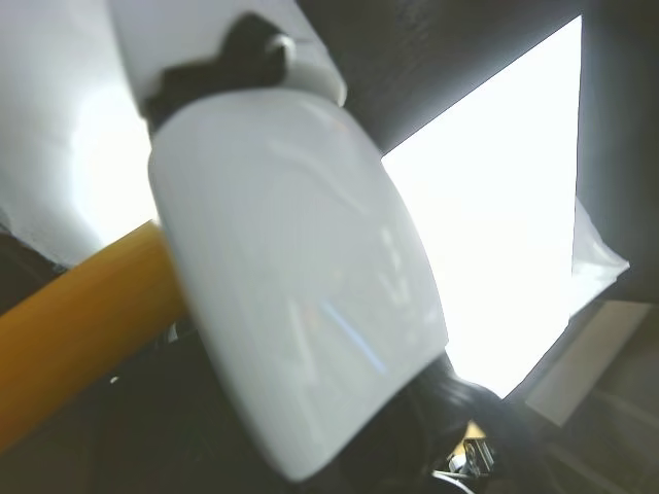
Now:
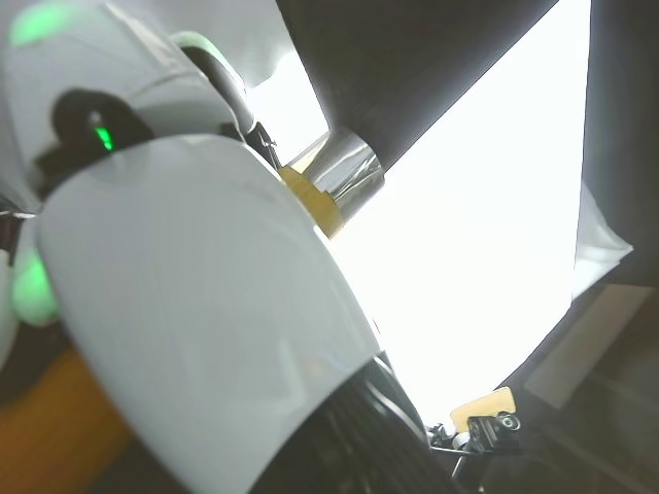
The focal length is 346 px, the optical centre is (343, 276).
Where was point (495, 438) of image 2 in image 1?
[492, 461]
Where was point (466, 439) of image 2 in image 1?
[463, 462]
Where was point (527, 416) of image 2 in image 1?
[529, 433]
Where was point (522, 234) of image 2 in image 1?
[517, 251]
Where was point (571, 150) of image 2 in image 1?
[564, 168]
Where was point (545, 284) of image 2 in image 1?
[541, 301]
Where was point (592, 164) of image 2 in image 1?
[586, 181]
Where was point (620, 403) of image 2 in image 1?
[624, 421]
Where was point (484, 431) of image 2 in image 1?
[480, 454]
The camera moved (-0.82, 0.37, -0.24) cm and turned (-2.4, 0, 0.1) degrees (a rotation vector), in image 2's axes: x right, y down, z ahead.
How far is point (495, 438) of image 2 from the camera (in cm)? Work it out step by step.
Same point in image 1: (492, 461)
Lens distortion: small
Without the rotation = (492, 461) rotated by (2.4, 0, -0.1) degrees = (489, 443)
Disparity in x = 489 - 495 = -6 px, too small to triangulate
Depth ~ 30.0 cm
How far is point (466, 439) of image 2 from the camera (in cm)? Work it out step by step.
Same point in image 1: (463, 462)
Lens distortion: small
Without the rotation = (463, 462) rotated by (2.4, 0, -0.1) degrees = (461, 444)
Disparity in x = 461 - 466 = -5 px, too small to triangulate
Depth ~ 32.5 cm
